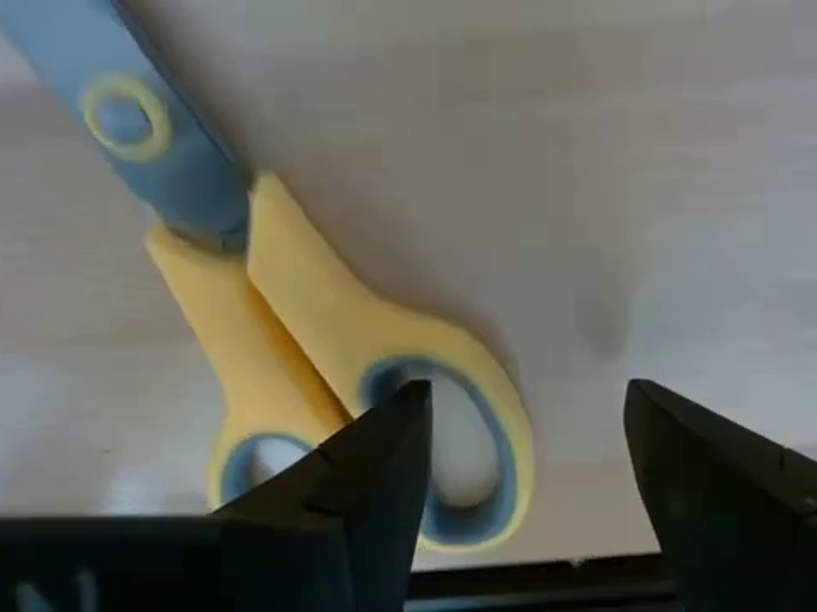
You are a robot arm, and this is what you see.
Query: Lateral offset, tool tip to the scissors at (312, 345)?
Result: Left by 3.9 cm
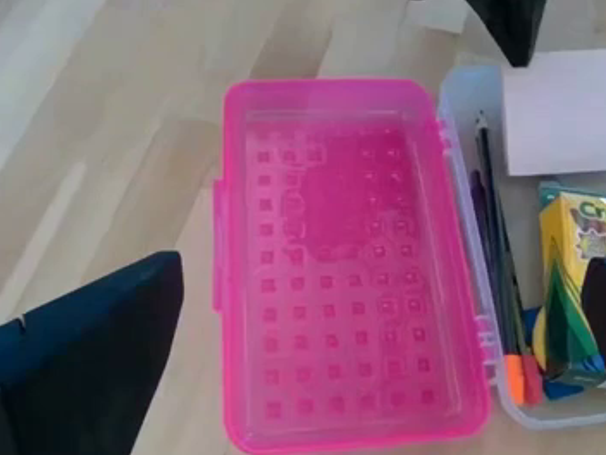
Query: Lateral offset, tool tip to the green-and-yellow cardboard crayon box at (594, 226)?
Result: Right by 13.0 cm
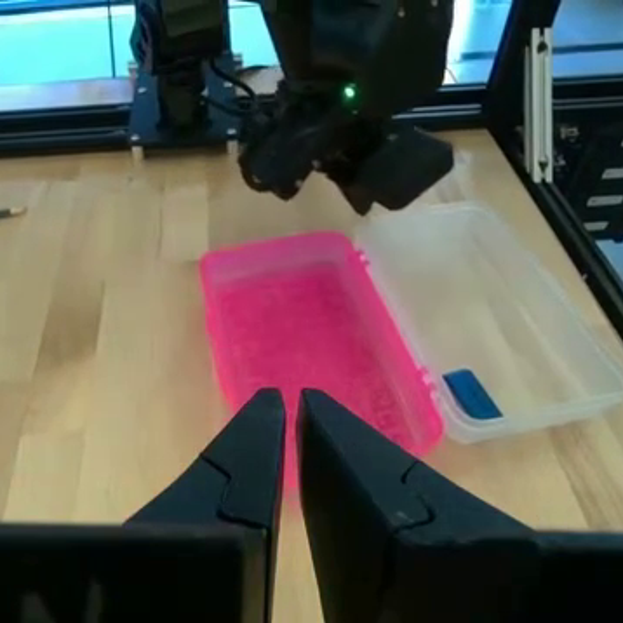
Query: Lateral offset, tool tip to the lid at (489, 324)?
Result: Right by 19.6 cm
